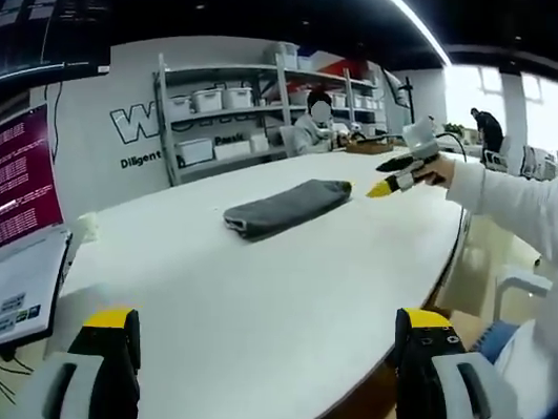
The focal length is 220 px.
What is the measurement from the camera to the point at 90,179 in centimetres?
188.7

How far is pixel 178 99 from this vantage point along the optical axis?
79.17 inches

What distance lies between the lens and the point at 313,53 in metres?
3.630

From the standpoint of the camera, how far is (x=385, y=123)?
15.073ft

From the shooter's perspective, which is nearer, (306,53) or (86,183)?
(86,183)

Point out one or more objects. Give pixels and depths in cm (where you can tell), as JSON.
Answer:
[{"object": "open laptop", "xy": [3, 236]}, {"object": "folded dark grey towel", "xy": [286, 207], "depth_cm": 58.1}, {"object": "small white cup", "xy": [87, 226], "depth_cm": 51.2}, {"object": "white table", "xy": [240, 310], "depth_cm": 27.7}, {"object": "chair", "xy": [525, 286]}]

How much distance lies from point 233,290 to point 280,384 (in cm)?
17.2

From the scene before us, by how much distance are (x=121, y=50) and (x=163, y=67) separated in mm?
979

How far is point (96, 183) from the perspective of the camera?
6.382ft

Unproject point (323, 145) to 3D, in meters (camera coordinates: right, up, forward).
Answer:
(0.367, 0.528, 1.766)

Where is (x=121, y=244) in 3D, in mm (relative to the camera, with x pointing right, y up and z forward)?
(-435, -94, 501)

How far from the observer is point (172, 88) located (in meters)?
2.273

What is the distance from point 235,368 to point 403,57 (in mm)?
6530

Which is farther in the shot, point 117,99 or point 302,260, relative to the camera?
point 117,99

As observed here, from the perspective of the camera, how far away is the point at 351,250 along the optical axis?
0.389 m

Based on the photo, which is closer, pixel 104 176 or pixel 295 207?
pixel 295 207

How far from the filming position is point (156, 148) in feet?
7.754

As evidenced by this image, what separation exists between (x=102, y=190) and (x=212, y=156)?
4.719 ft
